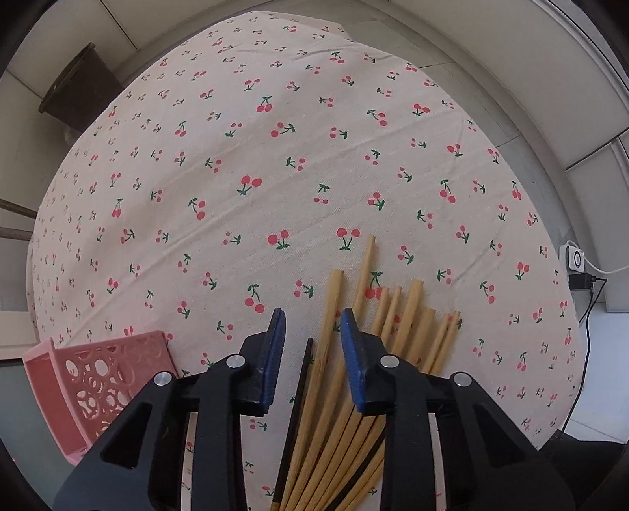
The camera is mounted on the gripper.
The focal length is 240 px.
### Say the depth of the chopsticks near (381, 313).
6 inches.

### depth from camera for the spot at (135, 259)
6 inches.

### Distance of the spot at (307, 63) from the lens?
7 inches.

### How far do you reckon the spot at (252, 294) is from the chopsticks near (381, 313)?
3 inches.

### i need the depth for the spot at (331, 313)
6 inches.

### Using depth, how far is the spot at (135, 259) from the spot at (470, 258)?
10 inches.

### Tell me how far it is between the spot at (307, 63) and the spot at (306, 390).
10 inches.

